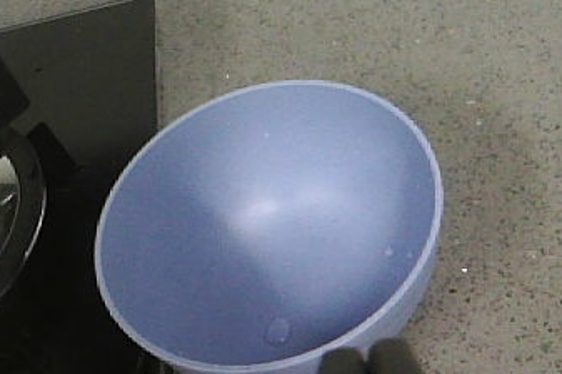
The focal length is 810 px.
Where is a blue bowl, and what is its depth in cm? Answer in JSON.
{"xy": [269, 232], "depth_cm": 40.7}
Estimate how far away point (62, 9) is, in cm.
57.8
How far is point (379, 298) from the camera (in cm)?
38.2
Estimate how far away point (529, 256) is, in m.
0.394
